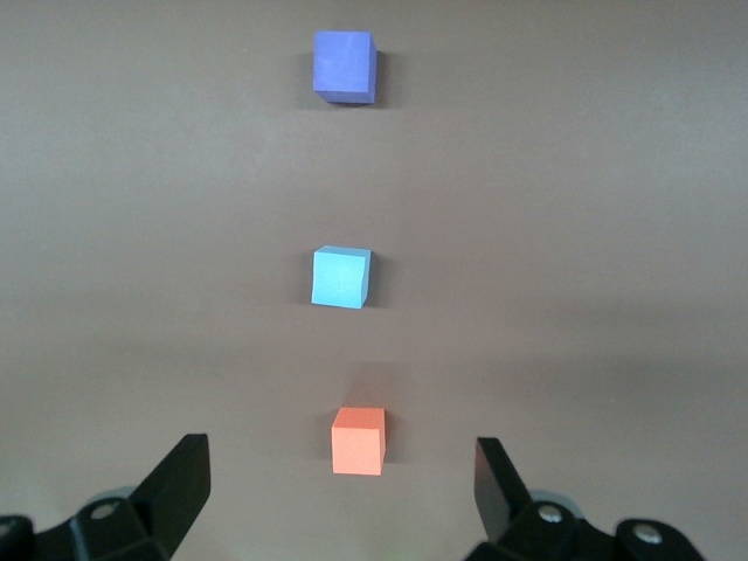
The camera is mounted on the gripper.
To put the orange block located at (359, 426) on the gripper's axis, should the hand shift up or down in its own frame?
down
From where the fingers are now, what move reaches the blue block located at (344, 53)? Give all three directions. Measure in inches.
left: 0.8, up: 10.4, forward: 13.6
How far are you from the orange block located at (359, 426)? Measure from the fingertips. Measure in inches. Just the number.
16.6
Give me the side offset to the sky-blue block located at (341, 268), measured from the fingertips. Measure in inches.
left: 1.0
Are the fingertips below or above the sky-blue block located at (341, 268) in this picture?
below
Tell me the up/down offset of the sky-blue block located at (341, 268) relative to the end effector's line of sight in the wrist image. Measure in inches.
up: 1.4
